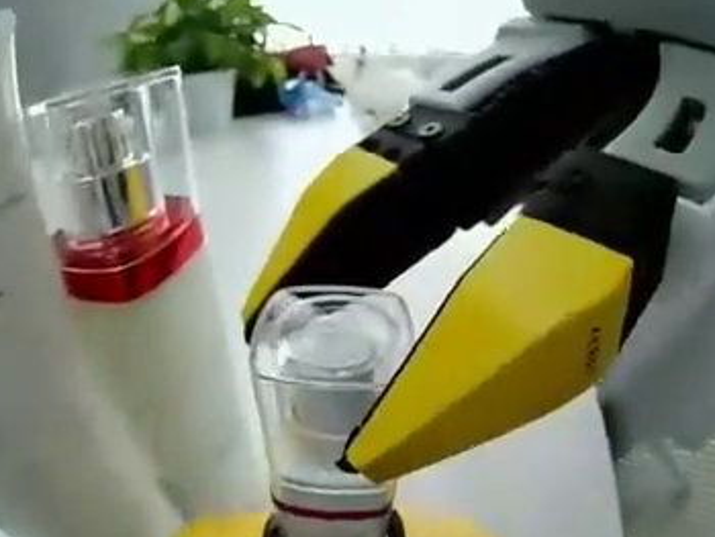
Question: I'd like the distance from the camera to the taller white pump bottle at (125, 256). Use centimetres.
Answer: 8.7cm or so.

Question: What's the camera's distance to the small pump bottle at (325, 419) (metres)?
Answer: Depth: 0.080m.

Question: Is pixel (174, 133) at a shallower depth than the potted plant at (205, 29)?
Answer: yes

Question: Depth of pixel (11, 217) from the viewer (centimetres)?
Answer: Close to 6.0cm.

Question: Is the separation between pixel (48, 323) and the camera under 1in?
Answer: no

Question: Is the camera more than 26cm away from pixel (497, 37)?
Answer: no

